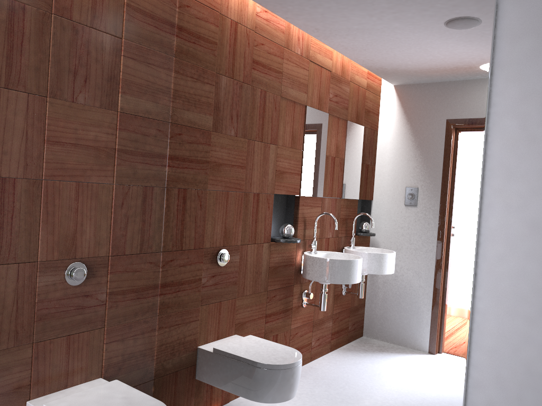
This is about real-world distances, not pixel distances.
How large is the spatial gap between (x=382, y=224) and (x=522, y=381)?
0.63 m

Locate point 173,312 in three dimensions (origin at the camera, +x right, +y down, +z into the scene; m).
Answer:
(-0.47, 0.52, 2.25)

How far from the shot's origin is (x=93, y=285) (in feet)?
6.62

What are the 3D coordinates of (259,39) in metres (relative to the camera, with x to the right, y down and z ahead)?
(-0.05, -0.69, 1.98)

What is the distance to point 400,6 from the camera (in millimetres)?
1620

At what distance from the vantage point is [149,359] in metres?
2.29

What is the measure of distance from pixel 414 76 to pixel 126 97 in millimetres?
1226

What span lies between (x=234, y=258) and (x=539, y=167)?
1203 millimetres

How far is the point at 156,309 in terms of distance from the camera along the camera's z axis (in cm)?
230

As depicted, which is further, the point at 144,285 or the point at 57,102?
the point at 144,285

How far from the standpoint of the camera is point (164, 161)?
7.47 ft

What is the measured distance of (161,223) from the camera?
229 centimetres

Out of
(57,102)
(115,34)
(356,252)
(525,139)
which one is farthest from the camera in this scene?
(115,34)

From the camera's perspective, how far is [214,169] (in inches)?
83.2

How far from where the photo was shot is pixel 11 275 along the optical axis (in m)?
1.74

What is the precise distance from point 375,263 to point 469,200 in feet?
1.25

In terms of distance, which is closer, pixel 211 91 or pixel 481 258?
pixel 481 258

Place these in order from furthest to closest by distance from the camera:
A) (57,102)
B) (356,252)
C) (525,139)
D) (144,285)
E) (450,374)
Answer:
1. (144,285)
2. (57,102)
3. (356,252)
4. (450,374)
5. (525,139)

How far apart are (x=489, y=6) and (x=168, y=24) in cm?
143

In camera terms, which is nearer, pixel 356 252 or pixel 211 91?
pixel 356 252

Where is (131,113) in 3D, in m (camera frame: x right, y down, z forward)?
(-0.62, -0.40, 2.10)

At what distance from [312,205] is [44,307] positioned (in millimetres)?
1126

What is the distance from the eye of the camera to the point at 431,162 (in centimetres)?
155
